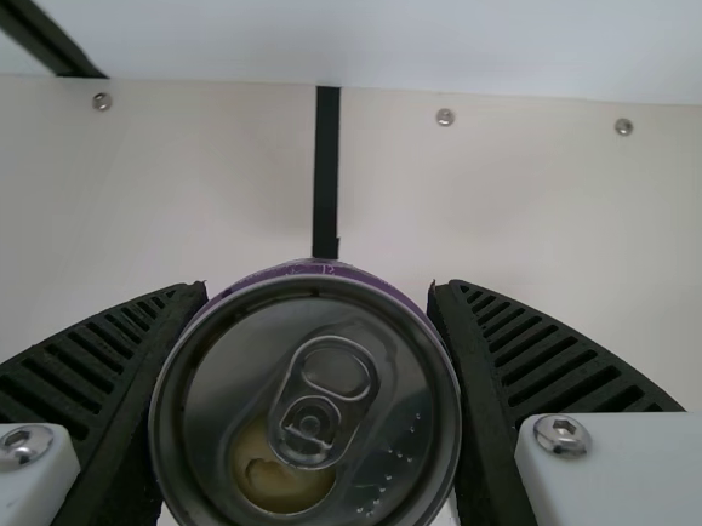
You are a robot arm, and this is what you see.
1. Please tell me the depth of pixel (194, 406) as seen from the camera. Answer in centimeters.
8.4 centimeters from the camera.
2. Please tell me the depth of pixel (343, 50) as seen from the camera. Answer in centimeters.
30.9 centimeters from the camera.
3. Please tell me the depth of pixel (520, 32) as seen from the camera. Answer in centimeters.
28.3 centimeters from the camera.
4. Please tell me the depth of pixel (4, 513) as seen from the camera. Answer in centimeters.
5.6 centimeters from the camera.
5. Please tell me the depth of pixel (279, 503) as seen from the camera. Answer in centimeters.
8.3 centimeters from the camera.
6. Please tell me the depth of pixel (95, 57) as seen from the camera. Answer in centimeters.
32.6 centimeters from the camera.
